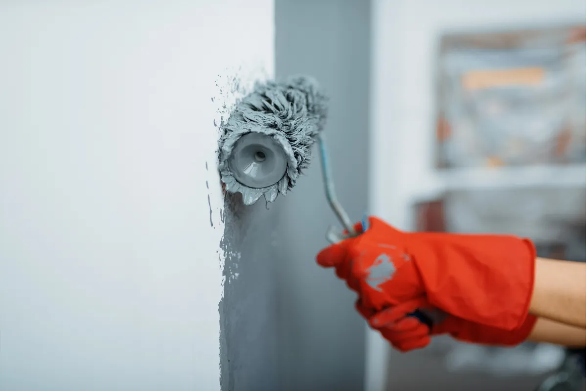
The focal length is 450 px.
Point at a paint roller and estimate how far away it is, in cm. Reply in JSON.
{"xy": [280, 147], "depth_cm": 43.3}
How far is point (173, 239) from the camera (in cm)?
41.9
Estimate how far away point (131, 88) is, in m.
0.40
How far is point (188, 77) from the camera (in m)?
0.41
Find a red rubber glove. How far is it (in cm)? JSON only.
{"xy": [438, 271], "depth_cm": 55.6}
